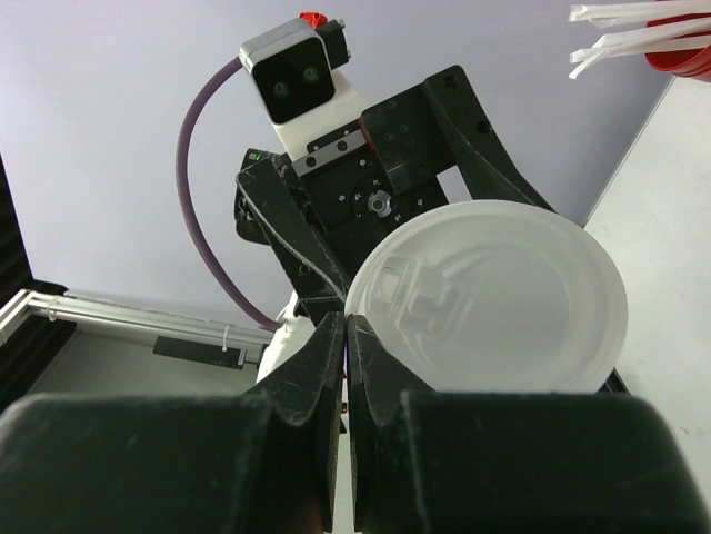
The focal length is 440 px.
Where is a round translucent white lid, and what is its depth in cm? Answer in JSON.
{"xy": [492, 295], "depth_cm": 15.2}
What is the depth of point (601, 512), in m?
0.028
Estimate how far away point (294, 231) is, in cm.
21.3
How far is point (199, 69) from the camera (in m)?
0.583
